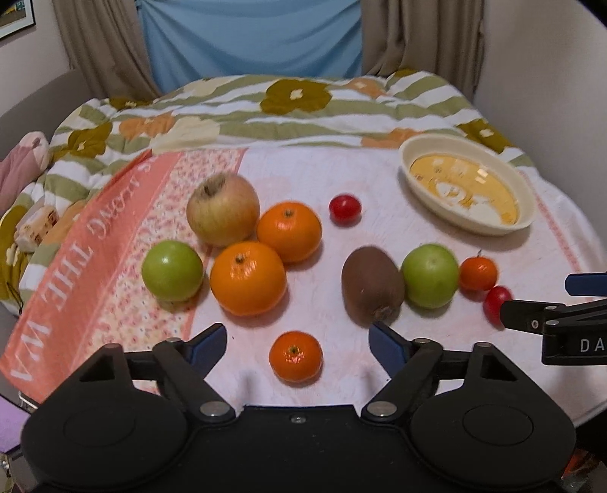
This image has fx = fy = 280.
How many inches is the brown kiwi from the camera along each axis? The axes are x forward, y left, z up; give signed x, y, z.
Answer:
(8.2, -2.2, -0.6)
